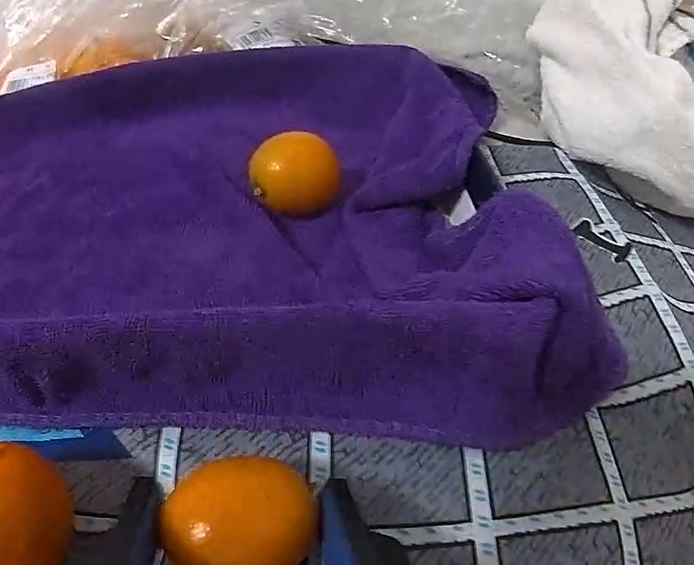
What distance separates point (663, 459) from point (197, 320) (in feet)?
0.463

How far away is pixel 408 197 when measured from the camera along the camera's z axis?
0.196 metres

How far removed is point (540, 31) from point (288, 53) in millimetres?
160

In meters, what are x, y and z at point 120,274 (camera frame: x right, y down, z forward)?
(-0.083, -0.005, 0.175)

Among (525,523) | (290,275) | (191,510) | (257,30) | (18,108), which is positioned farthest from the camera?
(257,30)

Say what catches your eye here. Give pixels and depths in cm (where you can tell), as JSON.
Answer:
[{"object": "purple towel", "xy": [148, 264], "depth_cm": 17.9}, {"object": "white rag", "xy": [641, 91]}]

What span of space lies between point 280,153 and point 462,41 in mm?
229

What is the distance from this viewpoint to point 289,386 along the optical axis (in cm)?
12.7

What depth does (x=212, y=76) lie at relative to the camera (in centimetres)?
26.5

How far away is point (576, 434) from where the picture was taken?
136 millimetres

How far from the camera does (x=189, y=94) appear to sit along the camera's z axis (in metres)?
0.267

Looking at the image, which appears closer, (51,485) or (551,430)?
(51,485)

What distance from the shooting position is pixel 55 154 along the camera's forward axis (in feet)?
0.829

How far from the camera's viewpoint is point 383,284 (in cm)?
16.8

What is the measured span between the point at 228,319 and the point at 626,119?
20.9 centimetres

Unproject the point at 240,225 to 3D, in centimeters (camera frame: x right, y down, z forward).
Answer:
(-3.9, -2.2, 18.9)

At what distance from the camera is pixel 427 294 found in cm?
14.4

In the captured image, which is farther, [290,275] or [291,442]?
[290,275]
